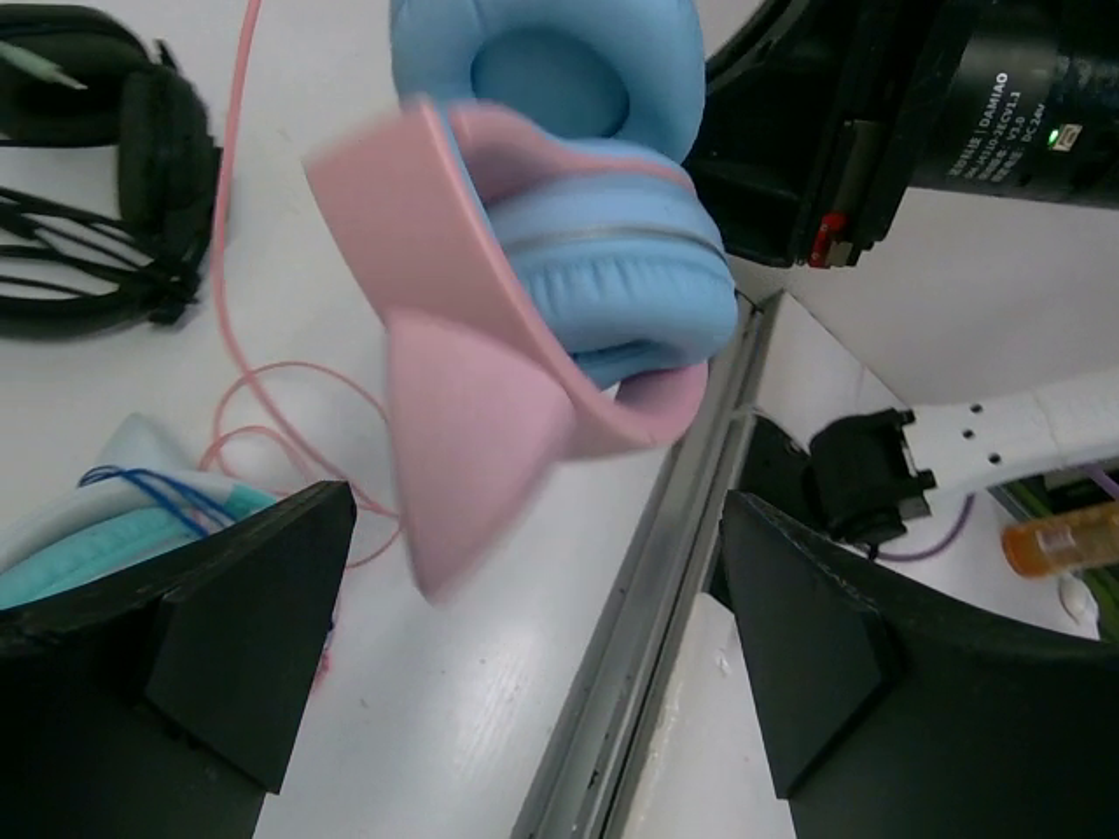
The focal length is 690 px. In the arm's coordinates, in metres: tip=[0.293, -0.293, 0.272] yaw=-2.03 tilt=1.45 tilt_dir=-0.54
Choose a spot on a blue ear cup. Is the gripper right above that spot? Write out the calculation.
Blue ear cup: pixel (591, 69)
Where the gripper would land: (531, 502)
Error right in the image ≈ -0.011 m (as if seen from straight overhead; perspective puts the point's pixel right of the landing spot)
Error up in the image ≈ 0.095 m
Image right, in the arm's axes = (cos(yaw), sin(yaw)) = (cos(-2.03), sin(-2.03)) = (-0.443, -0.896)
Image up, in the arm's axes = (-sin(yaw), cos(yaw)) = (0.896, -0.443)
Move = error right * image right + error up * image up = -0.011 * (-0.443, -0.896) + 0.095 * (0.896, -0.443) = (0.090, -0.032) m
Target = tip + move = (0.293, -0.293) + (0.090, -0.032) = (0.383, -0.325) m
Length of the move = sqrt(0.090^2 + (-0.032)^2) = 0.096 m
Lined up (within 0.02 m)? 0.096 >= 0.02, so no
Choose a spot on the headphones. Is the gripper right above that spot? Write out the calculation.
Headphones: pixel (83, 86)
Where the gripper would land: (531, 502)
Error right in the image ≈ -0.160 m
Error up in the image ≈ 0.244 m
Image right, in the arm's axes = (cos(yaw), sin(yaw)) = (cos(-2.03), sin(-2.03)) = (-0.443, -0.896)
Image up, in the arm's axes = (-sin(yaw), cos(yaw)) = (0.896, -0.443)
Move = error right * image right + error up * image up = -0.160 * (-0.443, -0.896) + 0.244 * (0.896, -0.443) = (0.290, 0.035) m
Target = tip + move = (0.293, -0.293) + (0.290, 0.035) = (0.583, -0.258) m
Length of the move = sqrt(0.290^2 + 0.035^2) = 0.292 m
Lined up (within 0.02 m)? 0.292 >= 0.02, so no
